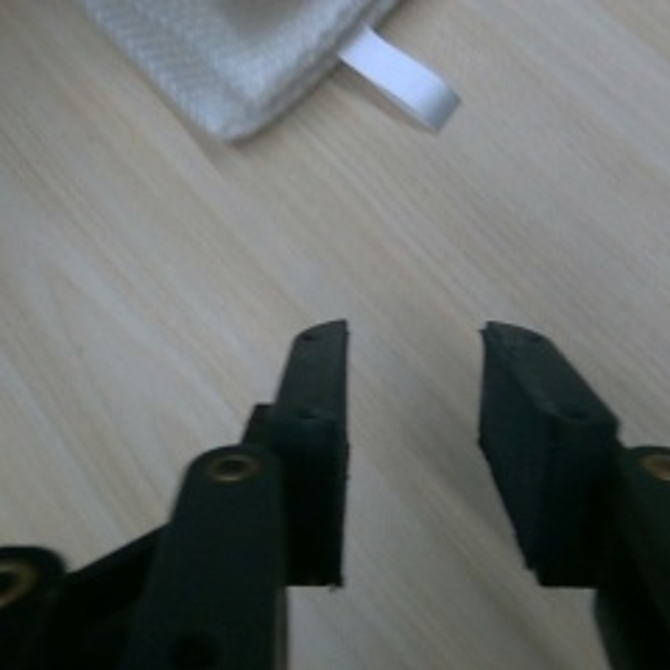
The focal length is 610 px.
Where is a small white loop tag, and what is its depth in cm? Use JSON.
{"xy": [400, 82], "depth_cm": 14.9}
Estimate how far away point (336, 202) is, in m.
0.149
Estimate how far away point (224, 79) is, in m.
0.159
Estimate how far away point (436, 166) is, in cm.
14.6
